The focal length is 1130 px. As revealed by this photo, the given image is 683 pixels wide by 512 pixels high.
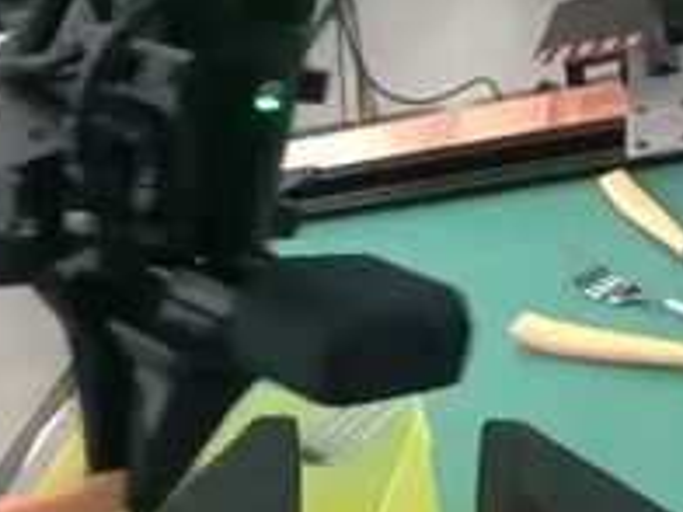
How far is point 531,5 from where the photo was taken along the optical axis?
146.64 inches

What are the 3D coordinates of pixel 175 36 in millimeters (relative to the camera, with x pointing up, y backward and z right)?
(58, -297, -44)

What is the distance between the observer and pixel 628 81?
0.852 metres

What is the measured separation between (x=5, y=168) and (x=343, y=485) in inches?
12.75

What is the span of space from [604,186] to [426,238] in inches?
4.81

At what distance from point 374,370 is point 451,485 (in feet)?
0.964

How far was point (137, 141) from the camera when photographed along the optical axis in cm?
29.4

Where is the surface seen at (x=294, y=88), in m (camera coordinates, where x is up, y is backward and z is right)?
(0.047, -0.322, -0.014)

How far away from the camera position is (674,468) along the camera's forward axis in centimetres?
52.3

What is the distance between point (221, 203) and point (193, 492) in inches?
8.92

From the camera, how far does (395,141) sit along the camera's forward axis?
919mm

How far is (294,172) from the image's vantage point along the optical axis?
3.006ft

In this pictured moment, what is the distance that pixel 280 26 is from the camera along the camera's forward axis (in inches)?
12.38

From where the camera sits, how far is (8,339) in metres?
2.911

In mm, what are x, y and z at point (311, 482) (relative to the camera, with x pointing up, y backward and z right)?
(-112, -555, -15)

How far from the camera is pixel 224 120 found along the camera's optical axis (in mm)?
307
